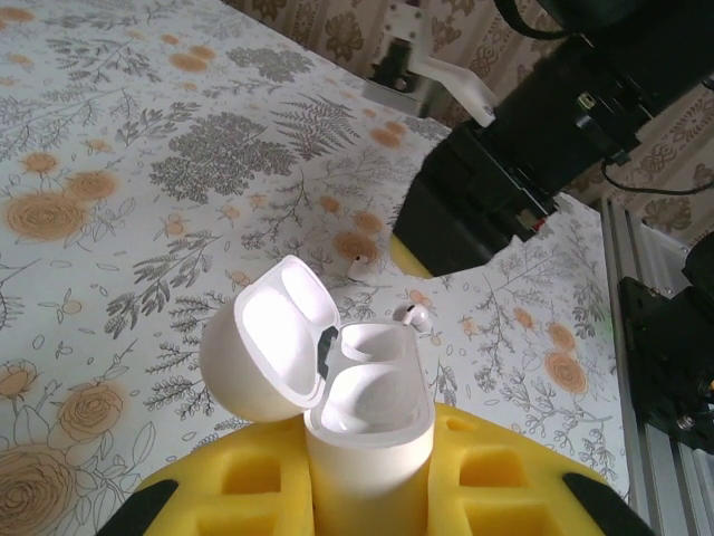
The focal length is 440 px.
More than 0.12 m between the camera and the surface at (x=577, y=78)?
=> yes
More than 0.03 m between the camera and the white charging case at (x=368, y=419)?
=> yes
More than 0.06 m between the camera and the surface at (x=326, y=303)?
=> yes
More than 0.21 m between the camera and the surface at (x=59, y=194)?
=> yes
